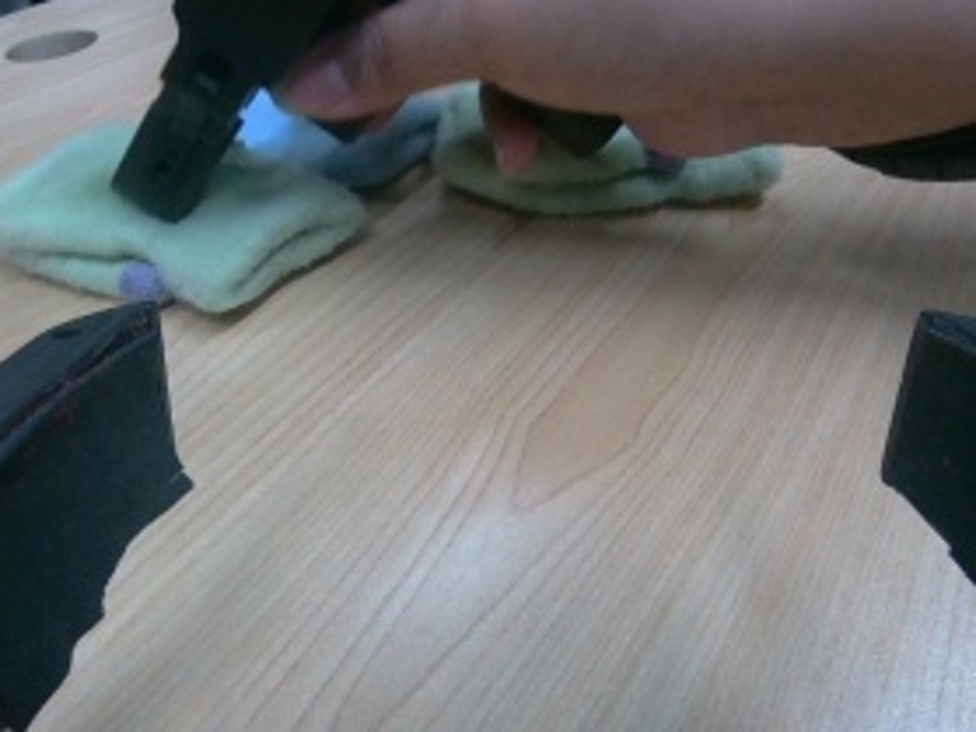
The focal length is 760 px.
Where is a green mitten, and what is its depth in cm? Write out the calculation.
Pixel: (274, 215)
Edges: (2, 188), (328, 252)
Apparent span = sqrt((328 - 2)**2 + (252 - 188)**2) = 332 px
Actual span ~ 10.9 cm
Distance = focal length * actual span / apparent span = 760 * 10.9 / 332 = 25.0 cm
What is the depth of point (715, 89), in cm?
17.0
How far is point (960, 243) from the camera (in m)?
0.23
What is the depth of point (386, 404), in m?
0.19
